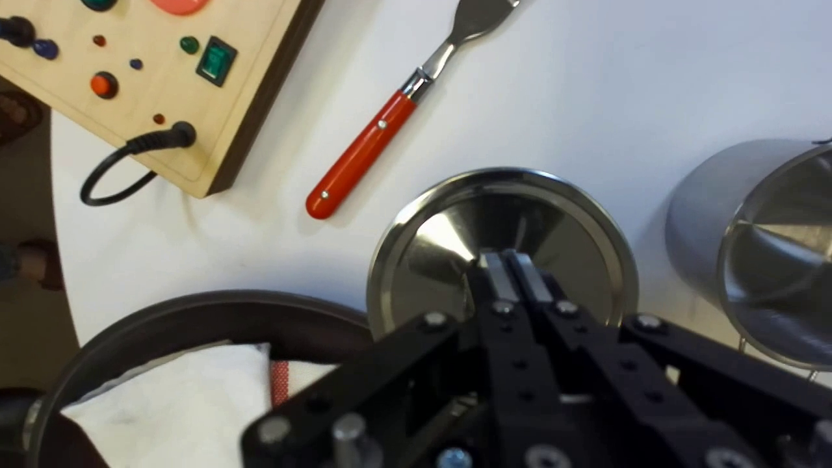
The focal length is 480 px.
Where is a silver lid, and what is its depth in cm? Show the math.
Pixel: (504, 223)
Opposite edges: (373, 255), (627, 243)
Apparent size = sqrt((627 - 373)**2 + (255 - 243)**2) = 254 px
Real size ~ 9.4 cm
Distance from the camera = focal length * real size / apparent size = 480 * 9.4 / 254 = 17.8 cm
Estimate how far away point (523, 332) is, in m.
0.116
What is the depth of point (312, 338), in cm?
29.8
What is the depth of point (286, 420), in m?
0.086
